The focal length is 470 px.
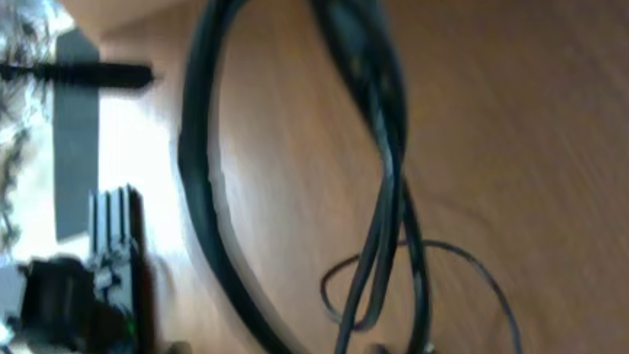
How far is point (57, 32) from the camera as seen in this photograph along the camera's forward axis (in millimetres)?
2285

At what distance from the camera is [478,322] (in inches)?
18.10

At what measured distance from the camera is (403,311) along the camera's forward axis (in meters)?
0.480

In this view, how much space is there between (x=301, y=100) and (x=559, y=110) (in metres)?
0.309

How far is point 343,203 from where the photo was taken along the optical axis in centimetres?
55.5

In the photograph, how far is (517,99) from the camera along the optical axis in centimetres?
57.4

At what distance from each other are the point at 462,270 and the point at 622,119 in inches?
9.53

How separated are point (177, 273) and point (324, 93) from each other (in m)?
0.302

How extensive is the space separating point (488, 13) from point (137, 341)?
0.599m

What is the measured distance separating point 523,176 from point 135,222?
470 mm

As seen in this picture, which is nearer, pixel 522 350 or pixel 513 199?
pixel 522 350

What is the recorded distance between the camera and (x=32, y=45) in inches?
89.56

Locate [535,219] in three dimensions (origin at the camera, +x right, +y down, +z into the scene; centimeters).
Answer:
(22.5, 4.5, 49.8)

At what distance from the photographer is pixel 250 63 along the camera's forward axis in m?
0.704

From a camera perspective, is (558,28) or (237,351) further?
(558,28)

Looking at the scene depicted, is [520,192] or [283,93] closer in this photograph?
[520,192]

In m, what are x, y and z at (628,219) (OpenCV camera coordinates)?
(0.305, 0.043, 0.479)

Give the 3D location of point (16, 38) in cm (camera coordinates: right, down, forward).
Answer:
(-151.7, -70.9, 232.1)

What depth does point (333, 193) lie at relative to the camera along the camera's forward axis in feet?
1.854

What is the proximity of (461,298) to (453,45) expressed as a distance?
13.11 inches

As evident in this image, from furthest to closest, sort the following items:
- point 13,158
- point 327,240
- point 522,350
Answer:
point 13,158
point 327,240
point 522,350

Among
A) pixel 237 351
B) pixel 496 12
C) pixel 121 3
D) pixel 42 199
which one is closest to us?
pixel 237 351

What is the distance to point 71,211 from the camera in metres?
1.694
